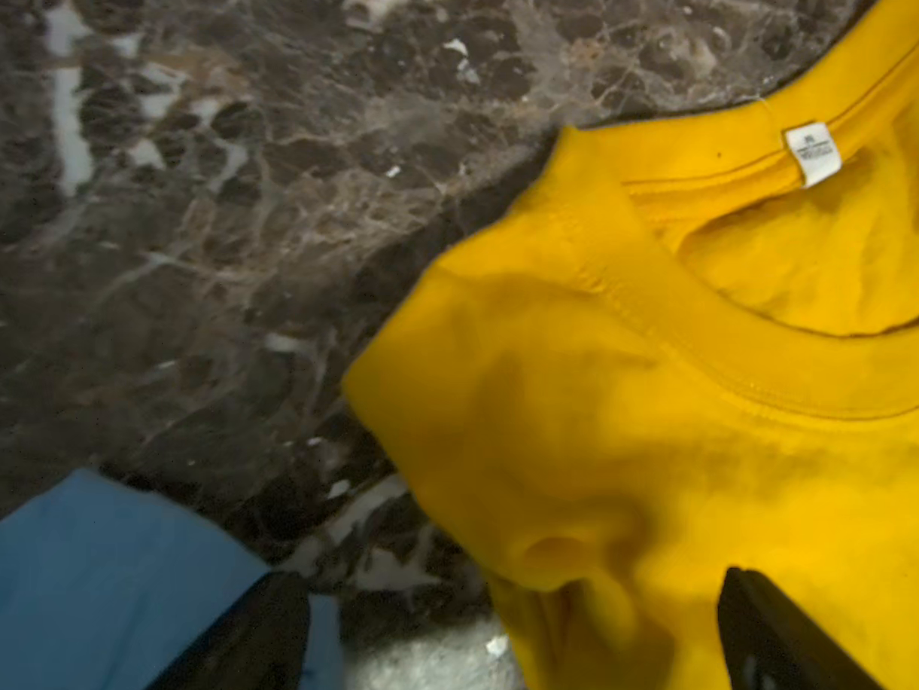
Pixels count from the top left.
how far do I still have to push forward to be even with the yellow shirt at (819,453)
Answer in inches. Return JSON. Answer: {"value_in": 1.5}
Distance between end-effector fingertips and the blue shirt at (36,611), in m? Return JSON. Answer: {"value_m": 0.089}
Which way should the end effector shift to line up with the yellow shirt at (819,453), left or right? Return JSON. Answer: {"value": "right"}
